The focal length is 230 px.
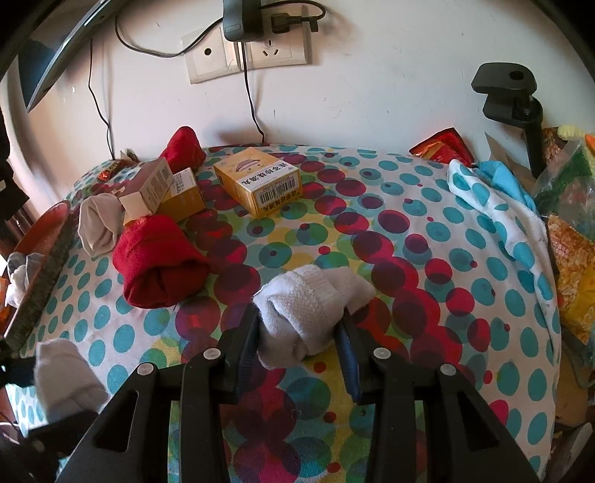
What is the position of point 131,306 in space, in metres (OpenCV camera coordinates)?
(-0.134, 0.044, 0.146)

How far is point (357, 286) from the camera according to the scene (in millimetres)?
108

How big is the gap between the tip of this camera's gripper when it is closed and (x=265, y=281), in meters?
0.037

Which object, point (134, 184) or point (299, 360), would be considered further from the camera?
point (134, 184)

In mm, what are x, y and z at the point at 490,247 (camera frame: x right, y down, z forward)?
(171, -4, 148)

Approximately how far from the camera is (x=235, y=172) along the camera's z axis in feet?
0.649

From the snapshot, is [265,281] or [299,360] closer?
[299,360]

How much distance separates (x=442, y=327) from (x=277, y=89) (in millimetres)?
303

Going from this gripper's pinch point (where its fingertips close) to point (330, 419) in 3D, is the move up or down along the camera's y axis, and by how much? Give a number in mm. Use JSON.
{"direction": "down", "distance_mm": 48}

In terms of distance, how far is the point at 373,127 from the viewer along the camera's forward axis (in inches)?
9.80

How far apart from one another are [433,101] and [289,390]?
1.047 ft

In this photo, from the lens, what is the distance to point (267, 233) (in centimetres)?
18.4

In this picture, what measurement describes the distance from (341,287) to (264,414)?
7.8 cm

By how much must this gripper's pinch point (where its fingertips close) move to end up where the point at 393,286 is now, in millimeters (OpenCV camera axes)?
(62, -14, 11)

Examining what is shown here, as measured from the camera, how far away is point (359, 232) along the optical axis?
0.174m

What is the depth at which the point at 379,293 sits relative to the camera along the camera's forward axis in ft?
0.453

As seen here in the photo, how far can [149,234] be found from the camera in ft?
0.442

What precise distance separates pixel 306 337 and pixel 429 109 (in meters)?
0.287

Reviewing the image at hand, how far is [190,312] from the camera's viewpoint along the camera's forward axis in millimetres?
141

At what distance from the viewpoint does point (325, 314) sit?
91 millimetres

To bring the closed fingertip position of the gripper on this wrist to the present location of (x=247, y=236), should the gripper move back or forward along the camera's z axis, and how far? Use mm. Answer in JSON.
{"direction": "forward", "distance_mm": 54}

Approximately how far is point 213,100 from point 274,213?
216mm

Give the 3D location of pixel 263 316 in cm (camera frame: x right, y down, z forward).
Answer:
(-1.5, 2.8, 9.5)

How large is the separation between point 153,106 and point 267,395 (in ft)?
1.399

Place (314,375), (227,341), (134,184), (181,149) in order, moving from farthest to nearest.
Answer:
(181,149)
(134,184)
(314,375)
(227,341)

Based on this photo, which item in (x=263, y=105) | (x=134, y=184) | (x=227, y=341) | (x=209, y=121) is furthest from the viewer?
(x=209, y=121)

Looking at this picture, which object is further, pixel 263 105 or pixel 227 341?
pixel 263 105
